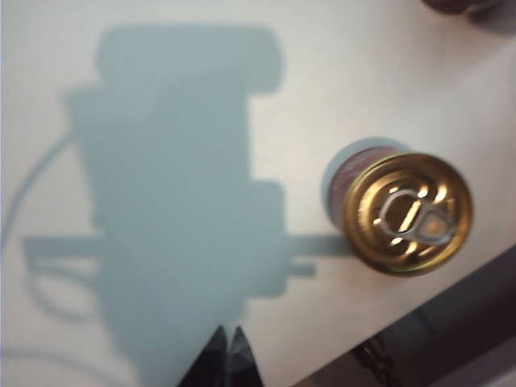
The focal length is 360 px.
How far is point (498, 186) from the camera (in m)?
0.187
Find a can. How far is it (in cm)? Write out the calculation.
Position in the image: (400, 205)
Edge pixels: (384, 273), (412, 152)
Size in pixels = sqrt((412 - 384)**2 + (273 - 152)**2) = 124 px
True size ~ 5.3 cm
Depth = focal length * true size / size in pixels = 360 * 5.3 / 124 = 15.4 cm
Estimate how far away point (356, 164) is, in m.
0.165
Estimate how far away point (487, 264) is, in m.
0.197
